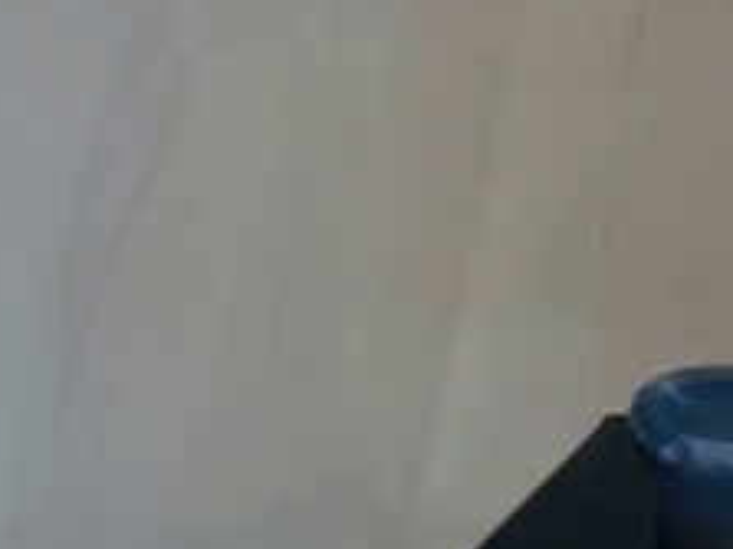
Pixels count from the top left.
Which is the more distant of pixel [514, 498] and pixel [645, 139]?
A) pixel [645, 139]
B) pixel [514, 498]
A
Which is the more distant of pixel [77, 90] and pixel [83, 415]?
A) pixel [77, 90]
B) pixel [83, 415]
A
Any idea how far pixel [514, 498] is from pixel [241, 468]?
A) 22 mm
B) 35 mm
B
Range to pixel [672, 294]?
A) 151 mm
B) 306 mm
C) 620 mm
A
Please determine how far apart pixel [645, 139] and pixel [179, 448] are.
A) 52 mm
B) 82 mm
B
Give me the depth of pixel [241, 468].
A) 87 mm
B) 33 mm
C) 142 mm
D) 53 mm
C
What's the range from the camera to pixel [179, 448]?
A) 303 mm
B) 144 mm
B
